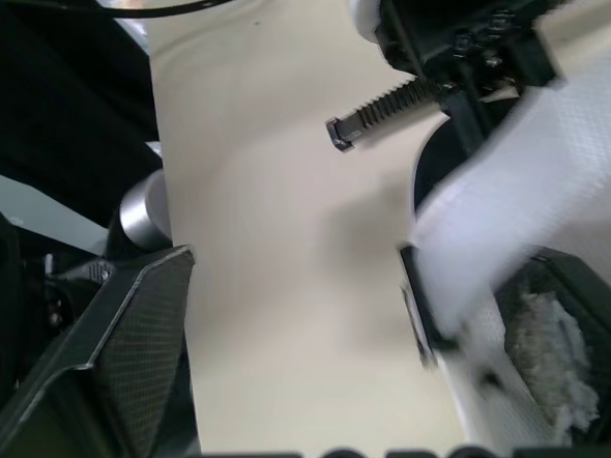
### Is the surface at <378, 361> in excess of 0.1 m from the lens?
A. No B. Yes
B

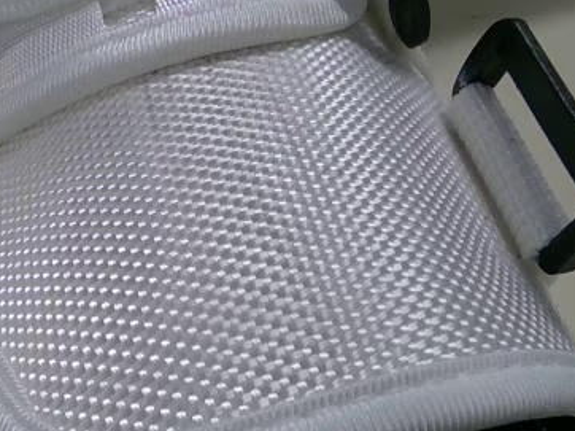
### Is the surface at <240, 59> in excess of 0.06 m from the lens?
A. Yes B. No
A

